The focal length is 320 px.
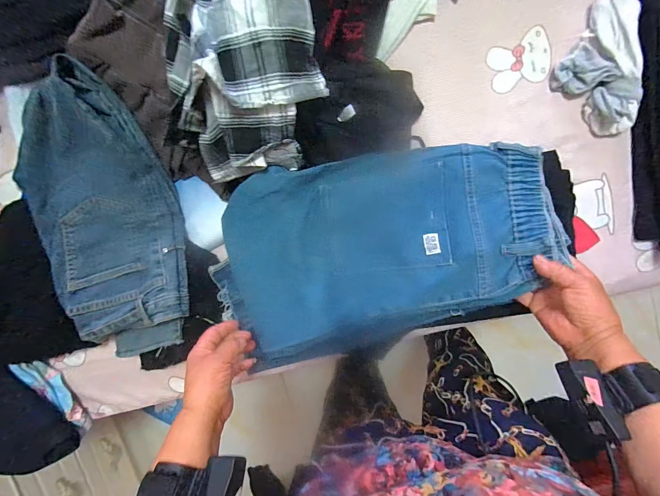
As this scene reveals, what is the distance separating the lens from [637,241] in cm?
51.0

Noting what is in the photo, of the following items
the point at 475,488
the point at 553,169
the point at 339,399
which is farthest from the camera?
the point at 339,399

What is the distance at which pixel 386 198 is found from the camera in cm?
45.6

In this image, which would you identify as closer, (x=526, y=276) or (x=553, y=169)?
(x=526, y=276)

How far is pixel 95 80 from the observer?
422mm

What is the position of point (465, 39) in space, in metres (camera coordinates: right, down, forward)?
(0.209, -0.320, 0.487)

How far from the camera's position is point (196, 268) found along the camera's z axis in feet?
1.64

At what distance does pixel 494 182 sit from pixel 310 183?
9.84 inches

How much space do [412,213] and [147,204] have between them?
404 millimetres

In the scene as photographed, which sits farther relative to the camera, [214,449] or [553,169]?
[553,169]

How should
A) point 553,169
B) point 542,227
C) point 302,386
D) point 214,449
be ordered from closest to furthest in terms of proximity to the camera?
point 214,449
point 542,227
point 553,169
point 302,386

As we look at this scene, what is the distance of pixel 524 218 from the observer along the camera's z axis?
408 millimetres

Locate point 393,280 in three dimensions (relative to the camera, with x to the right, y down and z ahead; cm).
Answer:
(9.4, 4.8, 46.7)

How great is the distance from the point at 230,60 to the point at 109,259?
360 millimetres

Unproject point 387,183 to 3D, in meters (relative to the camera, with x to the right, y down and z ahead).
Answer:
(0.082, -0.092, 0.454)

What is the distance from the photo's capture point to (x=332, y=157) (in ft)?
1.53

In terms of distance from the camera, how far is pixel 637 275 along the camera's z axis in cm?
51.0

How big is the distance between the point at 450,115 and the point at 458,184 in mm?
141

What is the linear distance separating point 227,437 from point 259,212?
38.81 inches

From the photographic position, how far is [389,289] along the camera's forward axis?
472 mm

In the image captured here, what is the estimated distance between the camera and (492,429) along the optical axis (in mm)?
426

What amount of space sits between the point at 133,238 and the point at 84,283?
0.326 feet
